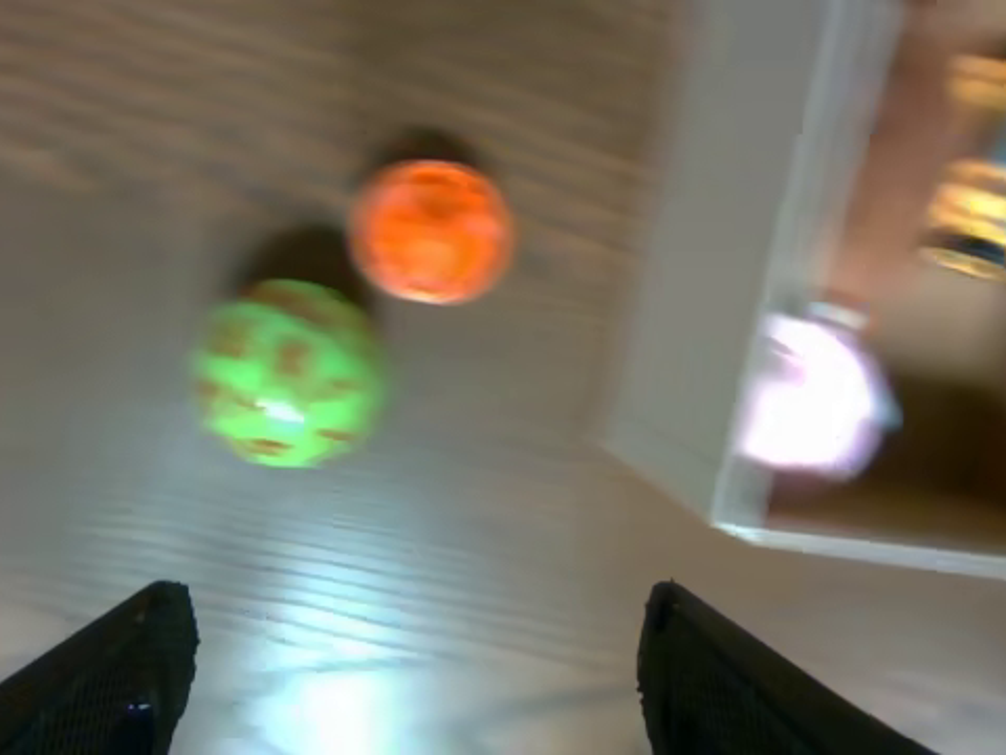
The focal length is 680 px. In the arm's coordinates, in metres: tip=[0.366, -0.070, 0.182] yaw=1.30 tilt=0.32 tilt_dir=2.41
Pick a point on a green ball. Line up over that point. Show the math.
Green ball: at (290, 353)
Going straight down, the gripper lands at: (343, 411)
Error right in the picture ≈ -0.017 m
Error up in the picture ≈ 0.019 m
Picture right, in the arm's axes = (cos(yaw), sin(yaw)) = (cos(1.30), sin(1.30)) = (0.267, 0.964)
Picture up, in the arm's axes = (-sin(yaw), cos(yaw)) = (-0.964, 0.267)
Move = error right × picture right + error up × picture up = -0.017 × (0.267, 0.964) + 0.019 × (-0.964, 0.267) = (-0.023, -0.011) m
Goal = tip + move = (0.366, -0.070) + (-0.023, -0.011) = (0.343, -0.081) m
Distance to move = √((-0.023)² + (-0.011)²) = 0.025 m
Lined up already (within 0.02 m)? 0.025 ≥ 0.02, so no
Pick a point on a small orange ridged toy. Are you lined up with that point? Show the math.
Small orange ridged toy: at (430, 242)
Going straight down, the gripper lands at: (343, 411)
Error right in the picture ≈ 0.034 m
Error up in the picture ≈ 0.055 m
Picture right, in the arm's axes = (cos(yaw), sin(yaw)) = (cos(1.30), sin(1.30)) = (0.267, 0.964)
Picture up, in the arm's axes = (-sin(yaw), cos(yaw)) = (-0.964, 0.267)
Move = error right × picture right + error up × picture up = 0.034 × (0.267, 0.964) + 0.055 × (-0.964, 0.267) = (-0.044, 0.047) m
Goal = tip + move = (0.366, -0.070) + (-0.044, 0.047) = (0.322, -0.023) m
Distance to move = √((-0.044)² + 0.047²) = 0.064 m
Lined up (within 0.02 m)? 0.064 ≥ 0.02, so no
